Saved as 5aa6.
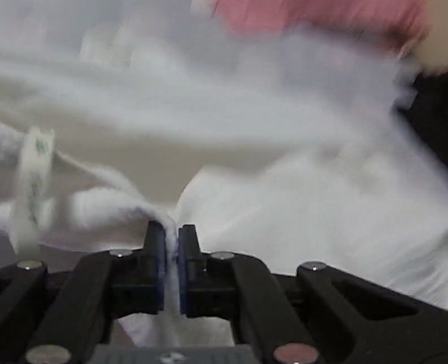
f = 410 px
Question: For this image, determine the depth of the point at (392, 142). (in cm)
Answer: 53 cm

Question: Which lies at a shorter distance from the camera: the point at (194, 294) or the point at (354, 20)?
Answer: the point at (194, 294)

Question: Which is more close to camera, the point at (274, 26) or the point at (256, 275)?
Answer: the point at (256, 275)

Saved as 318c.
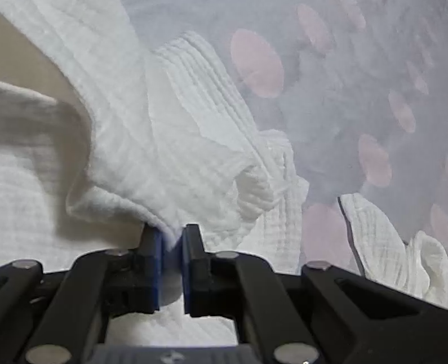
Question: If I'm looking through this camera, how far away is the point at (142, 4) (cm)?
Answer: 31 cm

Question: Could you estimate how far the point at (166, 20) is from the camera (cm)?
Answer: 33 cm

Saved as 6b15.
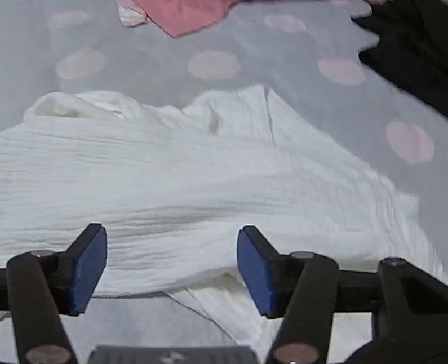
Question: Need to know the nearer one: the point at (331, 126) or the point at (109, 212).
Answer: the point at (109, 212)

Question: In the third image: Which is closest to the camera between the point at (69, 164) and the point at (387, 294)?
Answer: the point at (387, 294)

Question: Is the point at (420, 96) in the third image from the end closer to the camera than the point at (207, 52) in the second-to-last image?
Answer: no

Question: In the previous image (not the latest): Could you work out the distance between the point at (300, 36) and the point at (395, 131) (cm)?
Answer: 19 cm

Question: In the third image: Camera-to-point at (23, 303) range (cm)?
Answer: 7 cm

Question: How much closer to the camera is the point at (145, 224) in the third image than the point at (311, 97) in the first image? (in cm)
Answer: 23 cm

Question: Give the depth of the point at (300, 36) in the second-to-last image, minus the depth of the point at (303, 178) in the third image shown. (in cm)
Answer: 11 cm

